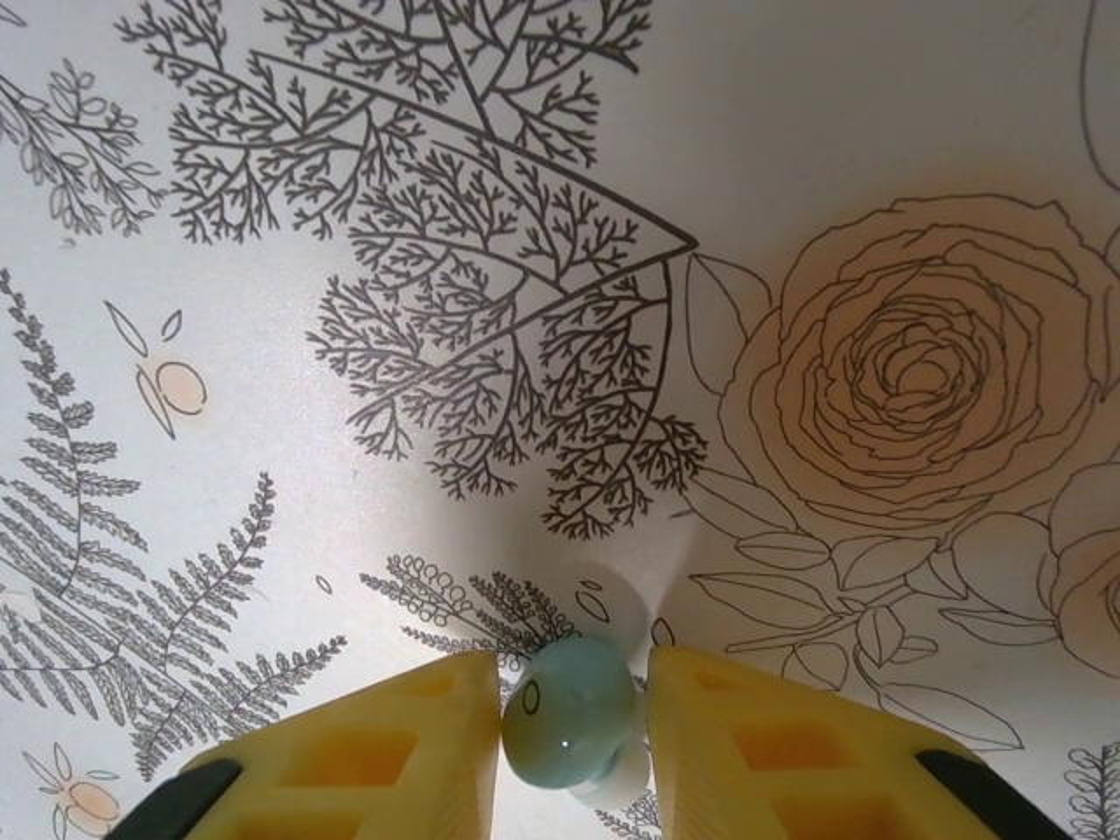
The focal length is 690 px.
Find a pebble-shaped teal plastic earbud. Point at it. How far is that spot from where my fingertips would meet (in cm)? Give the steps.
Where the fingertips would meet: at (573, 679), depth ≈ 9.3 cm
Pebble-shaped teal plastic earbud: at (567, 714), depth ≈ 8.5 cm
Ahead = object depth − fingertip depth = 8.5 − 9.3 = -0.8 cm
Right of the fingertips ≈ -0.1 cm
Down from the fingertips ≈ 0.1 cm
Total distance = √(ahead² + right² + down²) = √((-0.8)² + (-0.1)² + 0.1²) = 0.8 cm
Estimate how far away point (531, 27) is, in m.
0.07
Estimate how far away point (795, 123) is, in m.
0.07
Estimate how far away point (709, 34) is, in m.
0.06
